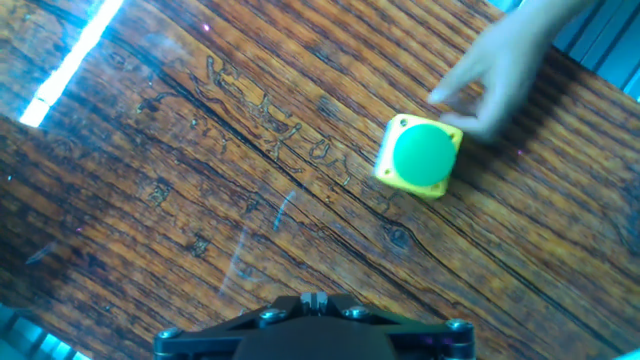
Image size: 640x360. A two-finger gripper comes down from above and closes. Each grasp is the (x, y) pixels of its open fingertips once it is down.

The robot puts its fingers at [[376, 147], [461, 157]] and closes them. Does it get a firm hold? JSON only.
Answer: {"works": true}

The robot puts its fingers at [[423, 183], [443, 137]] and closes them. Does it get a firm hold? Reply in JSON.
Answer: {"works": false, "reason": "too_narrow"}

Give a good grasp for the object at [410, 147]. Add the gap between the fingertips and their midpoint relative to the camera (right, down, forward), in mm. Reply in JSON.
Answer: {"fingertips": [[376, 142], [455, 167]], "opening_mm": 83, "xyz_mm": [94, -21, 455]}

